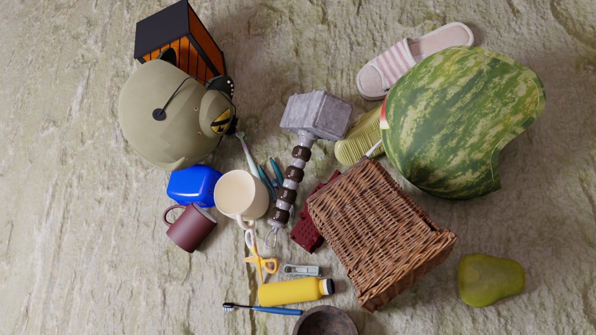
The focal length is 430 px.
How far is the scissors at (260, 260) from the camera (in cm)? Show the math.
Edges: (245, 231), (276, 271)
Actual size parallel to the image plane ≈ 10.2 cm
Apparent size = √((276 - 245)² + (271 - 231)²) = 51 px
Depth = focal length × actual size / apparent size = 430 × 10.2 / 51 = 86.0 cm
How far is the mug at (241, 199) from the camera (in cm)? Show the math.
Edges: (218, 180), (264, 214)
Actual size parallel to the image plane ≈ 12.0 cm
Apparent size = √((264 - 218)² + (214 - 180)²) = 57 px
Depth = focal length × actual size / apparent size = 430 × 12.0 / 57 = 90.5 cm
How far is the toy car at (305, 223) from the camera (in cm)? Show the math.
Edges: (337, 169), (301, 246)
Actual size parallel to the image plane ≈ 17.0 cm
Apparent size = √((337 - 301)² + (246 - 169)²) = 85 px
Depth = focal length × actual size / apparent size = 430 × 17.0 / 85 = 86.0 cm
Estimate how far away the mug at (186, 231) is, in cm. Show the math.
Edges: (166, 208), (203, 240)
Actual size parallel to the image plane ≈ 10.6 cm
Apparent size = √((203 - 166)² + (240 - 208)²) = 49 px
Depth = focal length × actual size / apparent size = 430 × 10.6 / 49 = 93.0 cm
